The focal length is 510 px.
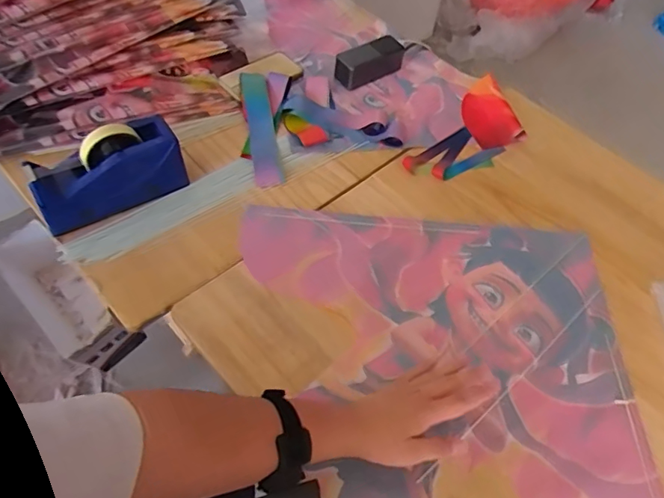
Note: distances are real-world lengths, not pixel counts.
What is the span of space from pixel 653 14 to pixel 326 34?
69.13 inches

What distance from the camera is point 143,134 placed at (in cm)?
71.1

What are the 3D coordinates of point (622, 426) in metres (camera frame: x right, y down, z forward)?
(0.355, 0.217, 0.624)

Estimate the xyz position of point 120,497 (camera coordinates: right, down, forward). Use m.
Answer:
(-0.155, 0.182, 0.374)

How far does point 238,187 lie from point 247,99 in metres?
0.187

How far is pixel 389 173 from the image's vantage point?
2.748 ft

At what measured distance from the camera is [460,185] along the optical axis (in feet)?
2.752

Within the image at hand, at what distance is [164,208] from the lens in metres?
0.757

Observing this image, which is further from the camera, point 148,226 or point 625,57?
point 625,57

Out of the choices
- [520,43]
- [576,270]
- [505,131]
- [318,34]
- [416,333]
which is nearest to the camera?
[416,333]

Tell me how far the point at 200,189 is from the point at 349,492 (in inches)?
18.74

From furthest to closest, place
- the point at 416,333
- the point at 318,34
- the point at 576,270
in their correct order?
the point at 318,34, the point at 576,270, the point at 416,333

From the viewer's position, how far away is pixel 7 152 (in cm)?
76.6

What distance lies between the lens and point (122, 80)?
0.853m

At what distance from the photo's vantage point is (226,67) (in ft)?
3.042

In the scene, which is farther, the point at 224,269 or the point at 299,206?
the point at 299,206

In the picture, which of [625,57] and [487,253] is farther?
[625,57]

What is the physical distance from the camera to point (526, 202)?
84.1 cm

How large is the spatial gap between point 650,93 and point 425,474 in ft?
6.214

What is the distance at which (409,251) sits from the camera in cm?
75.0

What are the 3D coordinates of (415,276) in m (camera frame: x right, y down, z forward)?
(0.119, 0.039, 0.727)

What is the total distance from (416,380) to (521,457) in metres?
0.151

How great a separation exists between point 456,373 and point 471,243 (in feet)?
0.774
